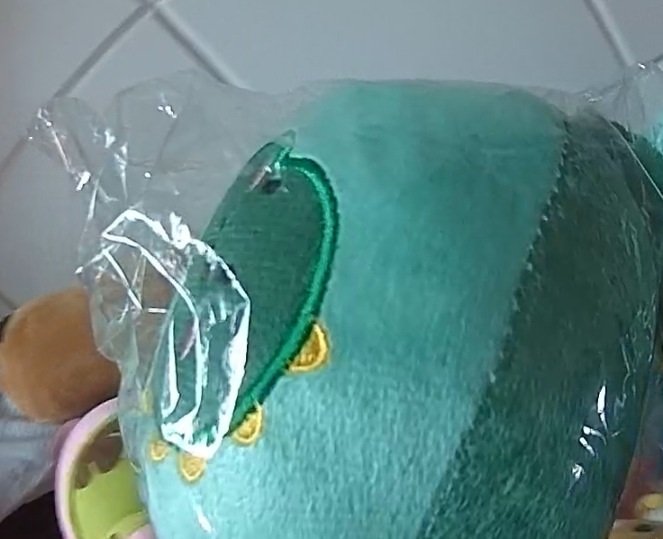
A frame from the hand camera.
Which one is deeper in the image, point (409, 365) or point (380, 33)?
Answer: point (380, 33)
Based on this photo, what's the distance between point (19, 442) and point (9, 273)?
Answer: about 10.3 inches
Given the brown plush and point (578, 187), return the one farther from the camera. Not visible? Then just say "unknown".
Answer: the brown plush
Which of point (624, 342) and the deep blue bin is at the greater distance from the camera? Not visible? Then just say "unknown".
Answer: unknown
